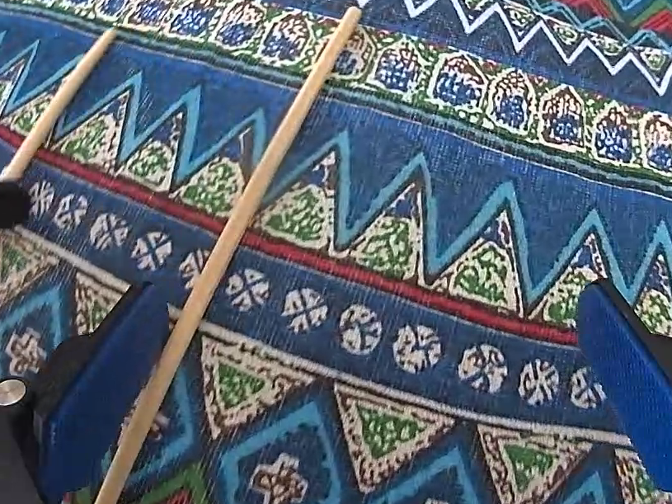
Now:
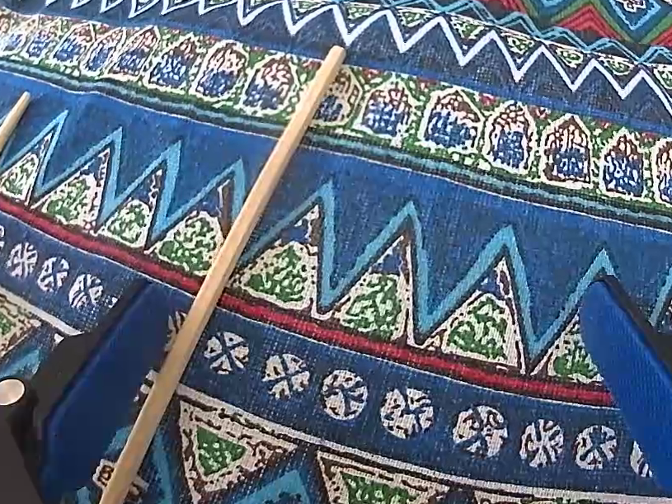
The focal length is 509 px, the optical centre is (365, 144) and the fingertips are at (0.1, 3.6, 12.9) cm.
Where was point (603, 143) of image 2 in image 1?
[596, 112]
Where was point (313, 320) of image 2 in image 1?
[330, 258]
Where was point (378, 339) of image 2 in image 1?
[392, 278]
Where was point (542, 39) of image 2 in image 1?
[541, 13]
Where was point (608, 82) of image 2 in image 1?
[600, 60]
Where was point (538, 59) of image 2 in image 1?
[537, 33]
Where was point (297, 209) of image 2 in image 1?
[314, 155]
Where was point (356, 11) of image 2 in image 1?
out of view
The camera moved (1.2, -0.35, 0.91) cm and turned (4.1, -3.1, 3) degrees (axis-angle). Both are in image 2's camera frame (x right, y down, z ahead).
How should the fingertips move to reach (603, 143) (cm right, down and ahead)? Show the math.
Same point in image 1: (596, 112)
Lens distortion: significant, but it mostly cancels in the depth
Without the rotation = (596, 112) rotated by (-4.1, 3.1, -3) degrees = (628, 135)
Parallax in x = 628 - 603 = 25 px
Pixels from centre = 628 - 365 = 263 px
Depth = (focal length * move right - pixels from centre * move ahead) / parallax = (509 * 1.2 - 263 * 0.91) / 25 = (610.8 - 239.33) / 25 = 371.47 / 25 = 14.9 cm
Right of the camera ≈ 7.6 cm
Down from the camera ≈ 0.0 cm
Offset = (right, down, depth) - fingertips = (7.6, 0.0, 14.9) - (0.1, 3.6, 12.9) = (7.5, -3.6, 2.0) cm
Would the fingertips close on that exact spot? no
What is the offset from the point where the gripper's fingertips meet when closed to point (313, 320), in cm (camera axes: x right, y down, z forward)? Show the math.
Same point in image 1: (330, 258)
Lens distortion: small
Without the rotation = (330, 258) rotated by (-4.1, 3.1, -3) degrees = (364, 298)
Parallax in x = 364 - 313 = 51 px
Pixels from centre = 364 - 365 = -1 px
Depth = (focal length * move right - pixels from centre * move ahead) / parallax = (509 * 1.2 - (-1) * 0.91) / 51 = (610.8 - (-0.91)) / 51 = 611.71 / 51 = 12.0 cm
Right of the camera ≈ -1.3 cm
Down from the camera ≈ 4.4 cm
Offset = (right, down, depth) - fingertips = (-1.3, 4.4, 12.0) - (0.1, 3.6, 12.9) = (-1.4, 0.8, -0.9) cm
Would the fingertips close on that exact spot? yes
